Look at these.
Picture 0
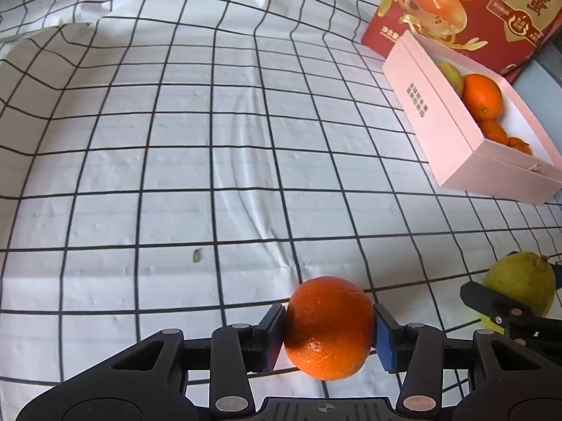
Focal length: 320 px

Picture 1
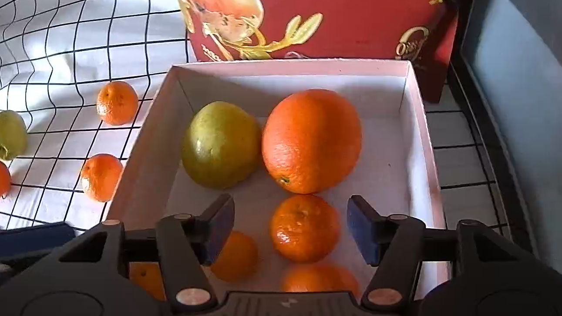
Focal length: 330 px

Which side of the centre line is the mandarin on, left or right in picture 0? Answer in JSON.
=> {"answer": "right"}
